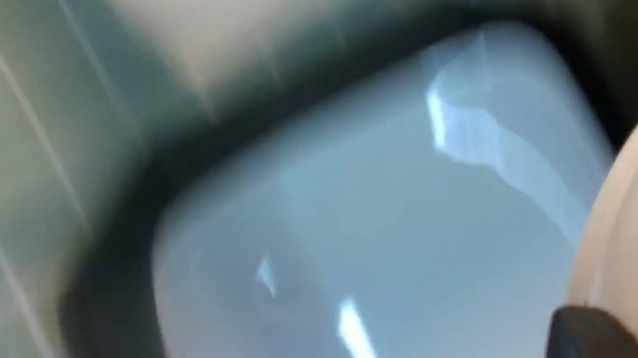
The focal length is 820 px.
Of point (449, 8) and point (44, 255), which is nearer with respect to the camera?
point (44, 255)

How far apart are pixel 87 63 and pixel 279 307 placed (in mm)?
152

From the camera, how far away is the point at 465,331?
0.41 meters

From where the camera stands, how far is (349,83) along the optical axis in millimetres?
424

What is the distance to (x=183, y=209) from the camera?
0.39 meters

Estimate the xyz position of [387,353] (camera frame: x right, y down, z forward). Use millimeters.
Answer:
(32, 83, 394)

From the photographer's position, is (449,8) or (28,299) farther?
(449,8)

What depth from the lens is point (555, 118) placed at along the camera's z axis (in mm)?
438

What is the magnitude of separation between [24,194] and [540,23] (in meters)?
0.28

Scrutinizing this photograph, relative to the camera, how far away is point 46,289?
37.7cm

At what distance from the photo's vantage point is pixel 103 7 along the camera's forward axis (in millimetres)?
411

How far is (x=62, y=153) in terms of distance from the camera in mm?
392

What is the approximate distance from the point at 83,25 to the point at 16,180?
84 millimetres

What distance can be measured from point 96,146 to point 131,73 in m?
0.04

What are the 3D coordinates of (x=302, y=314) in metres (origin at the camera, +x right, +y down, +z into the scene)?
(-0.008, 0.064, 0.389)

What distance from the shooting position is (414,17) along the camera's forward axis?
0.44m

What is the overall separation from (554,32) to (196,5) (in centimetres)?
19.7

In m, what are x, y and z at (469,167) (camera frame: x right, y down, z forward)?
(0.077, -0.006, 0.422)

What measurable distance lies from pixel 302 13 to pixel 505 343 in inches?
7.74

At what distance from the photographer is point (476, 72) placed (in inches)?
17.21
